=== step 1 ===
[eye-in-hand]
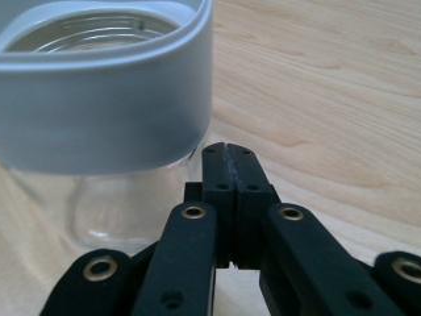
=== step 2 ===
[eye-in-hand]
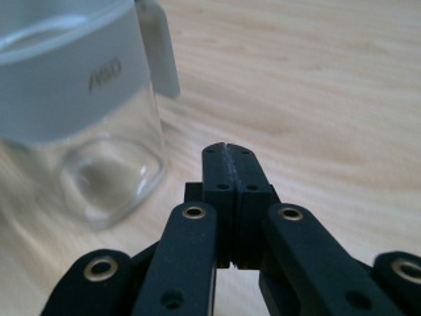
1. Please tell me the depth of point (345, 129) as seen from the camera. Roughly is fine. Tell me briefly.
I'd estimate 22 centimeters.
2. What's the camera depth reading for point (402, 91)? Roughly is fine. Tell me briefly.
It's about 25 centimeters away.
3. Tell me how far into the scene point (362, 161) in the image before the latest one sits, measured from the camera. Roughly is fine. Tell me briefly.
I'd estimate 18 centimeters.
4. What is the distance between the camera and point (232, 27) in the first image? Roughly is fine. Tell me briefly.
I'd estimate 28 centimeters.
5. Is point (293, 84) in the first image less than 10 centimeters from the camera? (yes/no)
No
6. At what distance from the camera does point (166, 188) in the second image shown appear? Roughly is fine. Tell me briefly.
Approximately 19 centimeters.
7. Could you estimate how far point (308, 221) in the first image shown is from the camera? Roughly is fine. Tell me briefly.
I'd say 7 centimeters.
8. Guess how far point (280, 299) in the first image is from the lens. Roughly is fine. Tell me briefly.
It's 7 centimeters away.
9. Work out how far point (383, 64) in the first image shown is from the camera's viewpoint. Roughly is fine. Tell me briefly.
25 centimeters or so.
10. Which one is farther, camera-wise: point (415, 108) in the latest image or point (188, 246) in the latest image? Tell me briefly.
That would be point (415, 108) in the latest image.
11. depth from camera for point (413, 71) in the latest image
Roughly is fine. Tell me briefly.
Estimated at 27 centimeters.
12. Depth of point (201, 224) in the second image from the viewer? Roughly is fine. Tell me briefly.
I'd say 7 centimeters.
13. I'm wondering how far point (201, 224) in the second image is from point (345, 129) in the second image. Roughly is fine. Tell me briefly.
I'd say 19 centimeters.
